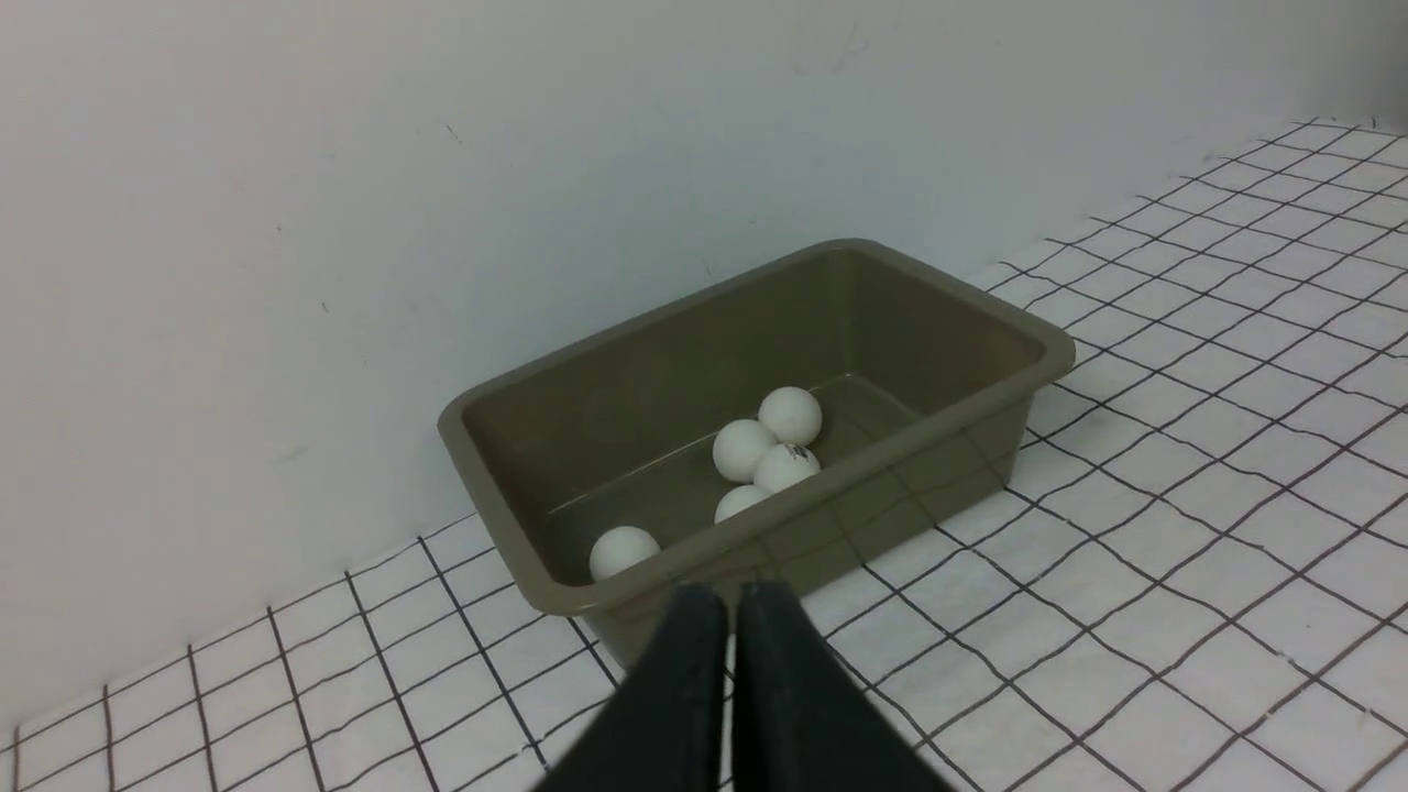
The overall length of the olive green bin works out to 30.3 cm.
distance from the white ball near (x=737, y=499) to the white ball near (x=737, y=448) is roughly 5.9 cm
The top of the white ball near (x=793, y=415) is 4.3 cm above the floor.
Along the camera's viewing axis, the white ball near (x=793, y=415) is 59.5 cm out.
